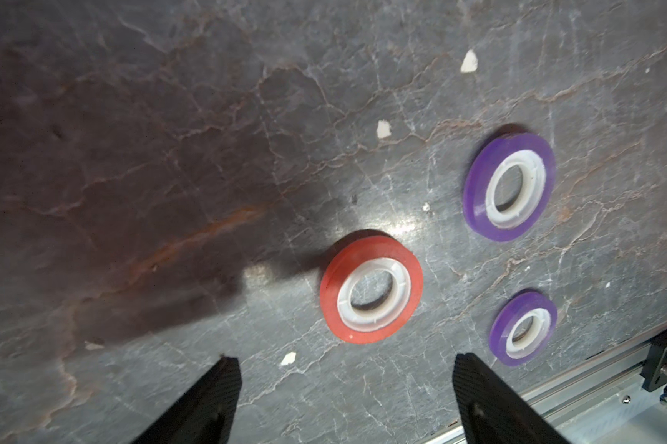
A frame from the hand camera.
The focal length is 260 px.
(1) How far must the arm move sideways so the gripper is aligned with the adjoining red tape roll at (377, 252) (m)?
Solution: Right 0.014 m.
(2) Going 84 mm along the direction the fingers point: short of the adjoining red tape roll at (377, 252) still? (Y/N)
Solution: N.
